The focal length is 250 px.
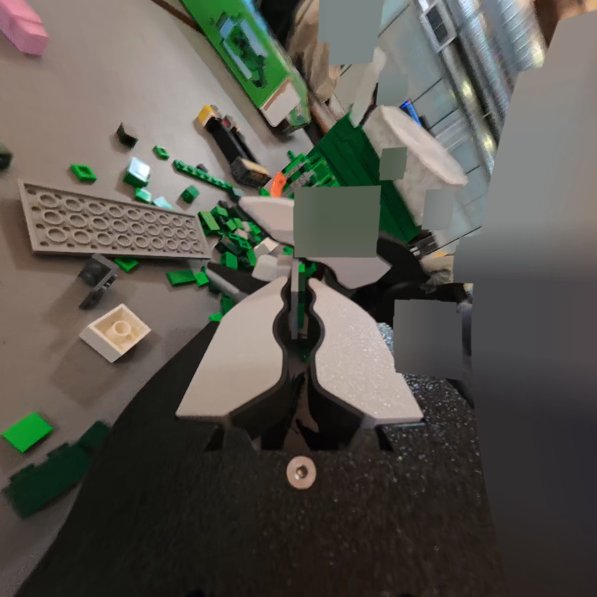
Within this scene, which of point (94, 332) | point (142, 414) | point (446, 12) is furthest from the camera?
point (446, 12)

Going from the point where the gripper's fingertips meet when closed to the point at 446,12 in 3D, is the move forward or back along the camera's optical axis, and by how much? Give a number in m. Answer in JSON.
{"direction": "forward", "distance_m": 3.967}

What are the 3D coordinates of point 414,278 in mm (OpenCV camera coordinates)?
(75, -13, 162)

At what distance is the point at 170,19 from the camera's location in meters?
0.326

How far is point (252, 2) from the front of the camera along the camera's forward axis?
46.4cm

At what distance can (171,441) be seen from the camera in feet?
0.190

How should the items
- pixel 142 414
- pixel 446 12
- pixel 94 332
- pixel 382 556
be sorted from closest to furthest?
pixel 382 556, pixel 142 414, pixel 94 332, pixel 446 12

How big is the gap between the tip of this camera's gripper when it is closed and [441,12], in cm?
667.6

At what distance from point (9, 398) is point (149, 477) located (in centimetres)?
6.4

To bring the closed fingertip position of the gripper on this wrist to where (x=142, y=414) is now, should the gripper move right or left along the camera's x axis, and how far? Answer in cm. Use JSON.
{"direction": "left", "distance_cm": 4.0}

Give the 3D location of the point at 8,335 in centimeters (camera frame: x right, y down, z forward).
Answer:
(-9.7, 1.2, 8.4)

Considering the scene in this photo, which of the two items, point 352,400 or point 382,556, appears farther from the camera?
point 352,400

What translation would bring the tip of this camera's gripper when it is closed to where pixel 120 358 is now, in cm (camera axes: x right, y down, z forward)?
(-7.6, 3.5, -3.7)

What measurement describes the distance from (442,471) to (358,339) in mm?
42

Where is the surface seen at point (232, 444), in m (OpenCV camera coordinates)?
(-0.015, 0.033, 0.057)

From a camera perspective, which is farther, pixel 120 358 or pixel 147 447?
pixel 120 358

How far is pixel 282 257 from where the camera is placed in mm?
149

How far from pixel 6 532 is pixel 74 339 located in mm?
56

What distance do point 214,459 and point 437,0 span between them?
272.69 inches

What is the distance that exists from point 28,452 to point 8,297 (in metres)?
0.053

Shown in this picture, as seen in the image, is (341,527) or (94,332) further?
(94,332)

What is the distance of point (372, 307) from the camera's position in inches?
6.79

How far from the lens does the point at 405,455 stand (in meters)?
0.056

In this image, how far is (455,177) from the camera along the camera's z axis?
0.425 m

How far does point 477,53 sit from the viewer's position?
375.5cm

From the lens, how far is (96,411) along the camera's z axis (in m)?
0.092

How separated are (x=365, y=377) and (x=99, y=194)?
160 millimetres
